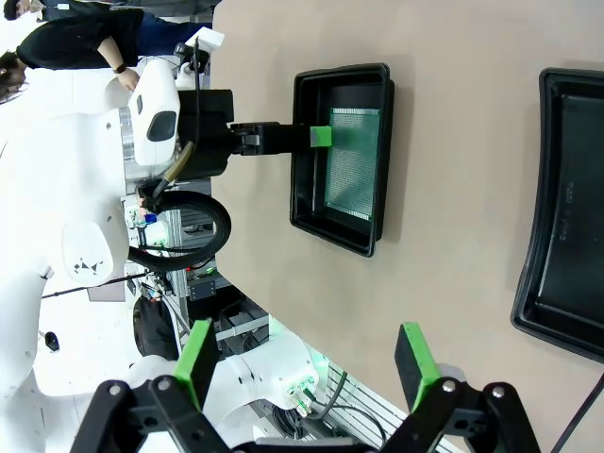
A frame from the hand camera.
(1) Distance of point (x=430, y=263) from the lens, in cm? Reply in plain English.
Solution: Point (x=430, y=263) sits 31.0 cm from the camera.
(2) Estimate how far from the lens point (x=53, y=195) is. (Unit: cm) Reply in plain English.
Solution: Measured from the camera, point (x=53, y=195) is 23.8 cm away.
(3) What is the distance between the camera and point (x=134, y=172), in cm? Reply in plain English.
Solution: The z-distance from the camera to point (x=134, y=172) is 27.4 cm.
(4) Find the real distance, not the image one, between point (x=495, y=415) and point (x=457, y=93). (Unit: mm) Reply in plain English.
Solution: Taking depth into account, point (x=495, y=415) and point (x=457, y=93) are 261 mm apart.
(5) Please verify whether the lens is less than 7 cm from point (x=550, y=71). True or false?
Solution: false
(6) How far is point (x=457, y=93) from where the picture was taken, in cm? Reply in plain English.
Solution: The z-distance from the camera to point (x=457, y=93) is 25.4 cm.
